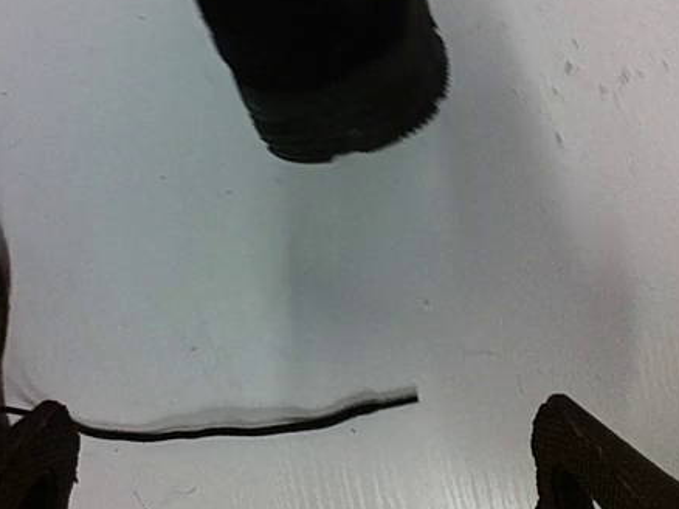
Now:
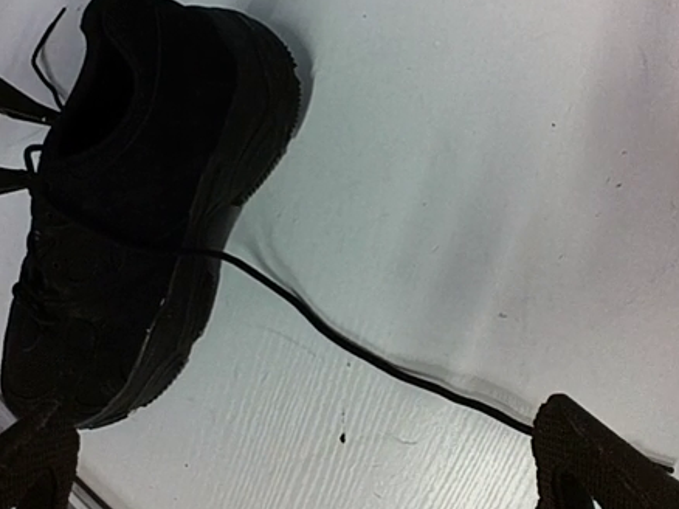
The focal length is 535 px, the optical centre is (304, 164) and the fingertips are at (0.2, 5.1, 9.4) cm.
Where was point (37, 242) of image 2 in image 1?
out of view
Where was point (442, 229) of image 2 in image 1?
[122, 306]
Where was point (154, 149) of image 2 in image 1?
out of view
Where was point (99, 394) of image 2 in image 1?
out of view
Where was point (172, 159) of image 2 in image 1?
out of view
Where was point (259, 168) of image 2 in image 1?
out of view
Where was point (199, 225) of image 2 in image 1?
out of view
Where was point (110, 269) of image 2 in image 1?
out of view
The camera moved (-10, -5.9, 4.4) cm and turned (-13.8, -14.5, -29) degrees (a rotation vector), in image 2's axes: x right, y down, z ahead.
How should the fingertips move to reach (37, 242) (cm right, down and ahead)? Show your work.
Same point in image 1: out of view, so can't triangulate
Estimated depth ≈ 24.6 cm
Right of the camera ≈ -13.5 cm
Down from the camera ≈ 4.0 cm
From the fingertips = (right, down, depth) - fingertips = (-13.5, 4.0, 24.6) - (0.2, 5.1, 9.4) = (-13.7, -1.1, 15.2) cm
Would the fingertips close on that exact spot? no
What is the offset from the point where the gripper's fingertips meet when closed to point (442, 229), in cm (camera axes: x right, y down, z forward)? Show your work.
Same point in image 1: (122, 306)
Lens distortion: too large to triangulate
Estimated depth ≈ 24.4 cm
Right of the camera ≈ 6.4 cm
Down from the camera ≈ 3.1 cm
From the fingertips = (right, down, depth) - fingertips = (6.4, 3.1, 24.4) - (0.2, 5.1, 9.4) = (6.2, -2.0, 15.0) cm
Would the fingertips close on that exact spot? no
